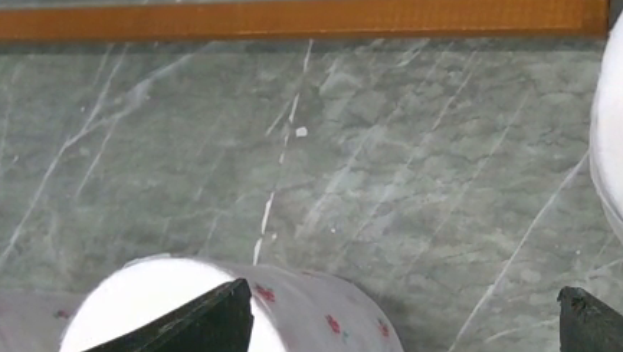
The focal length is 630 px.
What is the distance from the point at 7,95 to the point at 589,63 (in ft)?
1.279

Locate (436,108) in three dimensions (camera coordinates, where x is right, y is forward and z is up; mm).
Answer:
(67, 329, 36)

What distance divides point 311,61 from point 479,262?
0.152 metres

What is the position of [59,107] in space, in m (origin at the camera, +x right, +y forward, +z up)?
(-0.164, 0.454, 0.045)

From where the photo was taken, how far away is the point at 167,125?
41.0 centimetres

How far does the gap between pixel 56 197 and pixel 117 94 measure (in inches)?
3.11

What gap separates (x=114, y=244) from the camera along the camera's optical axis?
1.351ft

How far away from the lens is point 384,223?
0.331m

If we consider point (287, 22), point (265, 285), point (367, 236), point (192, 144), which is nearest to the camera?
point (265, 285)

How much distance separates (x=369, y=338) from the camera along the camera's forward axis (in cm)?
28.4

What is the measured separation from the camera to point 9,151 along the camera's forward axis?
1.538ft

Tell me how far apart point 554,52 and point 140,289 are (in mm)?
222

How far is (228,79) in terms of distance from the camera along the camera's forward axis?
39.5cm

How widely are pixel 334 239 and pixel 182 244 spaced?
10.0cm

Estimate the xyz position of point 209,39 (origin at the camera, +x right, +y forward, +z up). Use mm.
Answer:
(-57, 388, 79)

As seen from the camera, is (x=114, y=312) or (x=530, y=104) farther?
(x=530, y=104)

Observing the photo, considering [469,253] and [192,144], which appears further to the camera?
[192,144]

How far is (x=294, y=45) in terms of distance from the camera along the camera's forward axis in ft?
1.240

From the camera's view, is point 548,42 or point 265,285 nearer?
point 265,285

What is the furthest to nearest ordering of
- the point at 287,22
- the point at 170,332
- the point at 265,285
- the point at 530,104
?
the point at 287,22 → the point at 530,104 → the point at 265,285 → the point at 170,332

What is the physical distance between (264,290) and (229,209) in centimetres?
14.6

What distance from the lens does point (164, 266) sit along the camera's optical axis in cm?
24.6

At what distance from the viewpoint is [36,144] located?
1.504 ft
